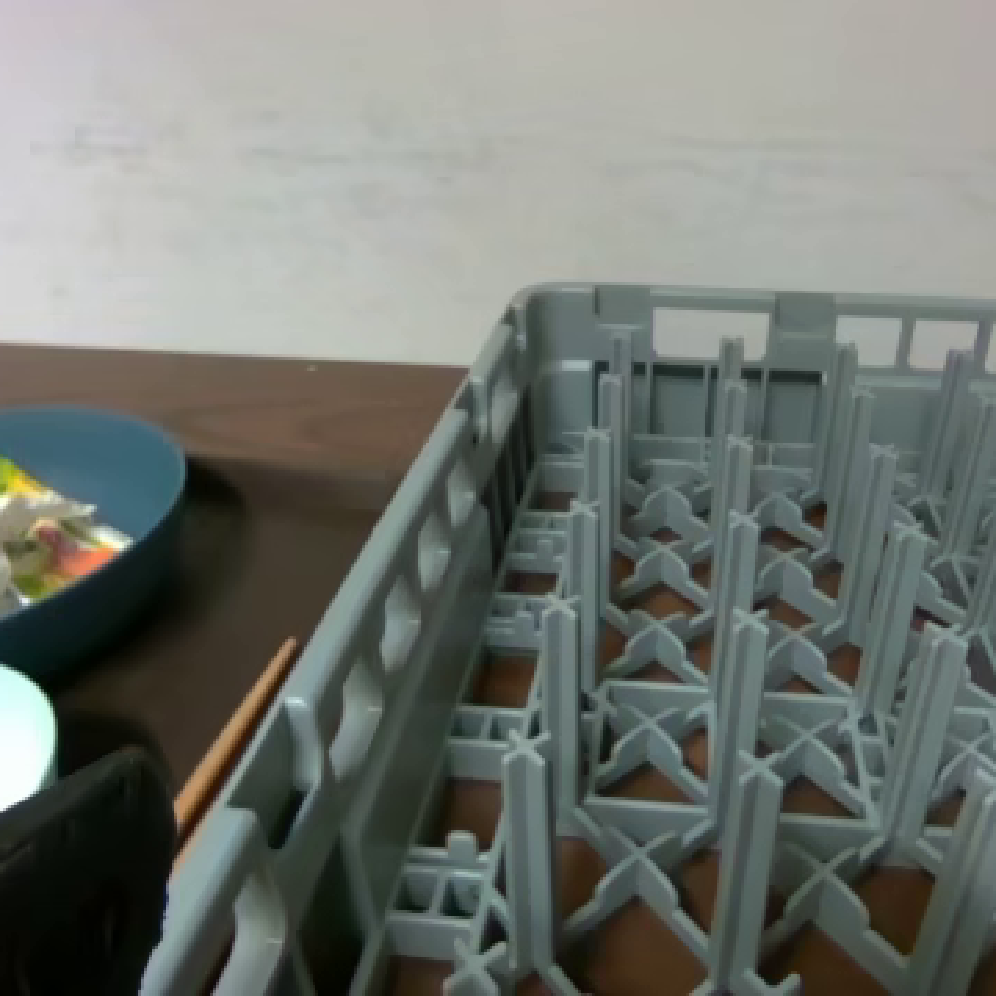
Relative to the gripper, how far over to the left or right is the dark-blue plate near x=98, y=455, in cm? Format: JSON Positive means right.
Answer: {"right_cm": -25}
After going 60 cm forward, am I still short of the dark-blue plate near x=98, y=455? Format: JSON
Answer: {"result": false}
